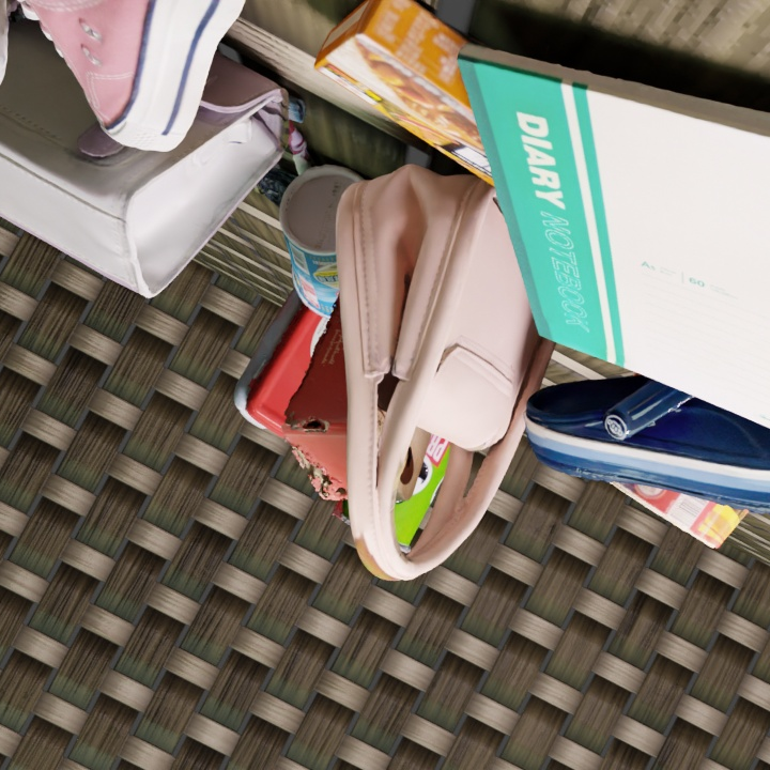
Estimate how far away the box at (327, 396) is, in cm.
67.2
